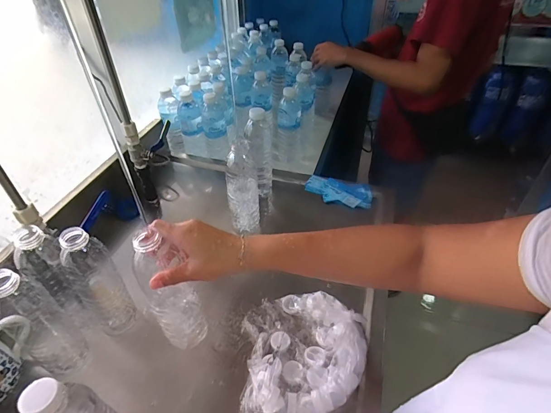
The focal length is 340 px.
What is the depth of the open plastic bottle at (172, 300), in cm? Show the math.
Edges: (132, 238), (198, 343)
Actual size ≈ 17.3 cm
Apparent size = √((198 − 132)² + (343 − 238)²) = 124 px
Depth = focal length × actual size ÷ apparent size = 340 × 17.3 ÷ 124 = 47.4 cm
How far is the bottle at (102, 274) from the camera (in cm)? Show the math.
Edges: (69, 227), (122, 333)
Actual size ≈ 18.0 cm
Apparent size = √((122 − 69)² + (333 − 227)²) = 119 px
Depth = focal length × actual size ÷ apparent size = 340 × 18.0 ÷ 119 = 51.4 cm
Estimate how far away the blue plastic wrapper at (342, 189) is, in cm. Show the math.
Edges: (304, 185), (372, 198)
Actual size ≈ 16.4 cm
Apparent size = √((372 − 304)² + (198 − 185)²) = 69 px
Depth = focal length × actual size ÷ apparent size = 340 × 16.4 ÷ 69 = 80.8 cm
